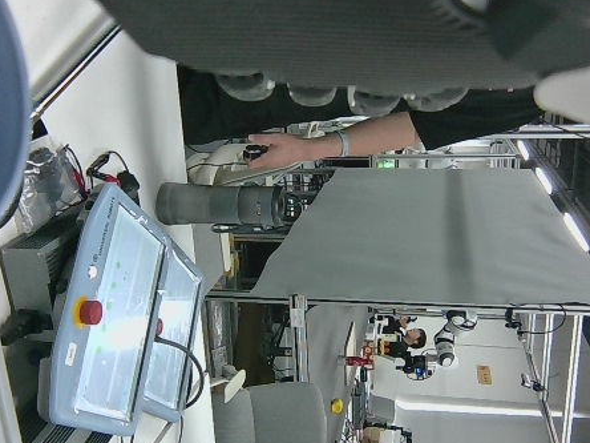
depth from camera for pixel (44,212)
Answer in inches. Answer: 31.1 in.
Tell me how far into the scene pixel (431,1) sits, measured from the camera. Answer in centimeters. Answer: 8.0 cm.
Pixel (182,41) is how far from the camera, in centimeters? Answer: 10.0 cm.
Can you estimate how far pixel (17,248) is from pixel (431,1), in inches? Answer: 28.8 in.
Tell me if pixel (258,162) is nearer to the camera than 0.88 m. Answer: No.
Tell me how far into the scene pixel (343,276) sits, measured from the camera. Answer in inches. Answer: 85.7 in.
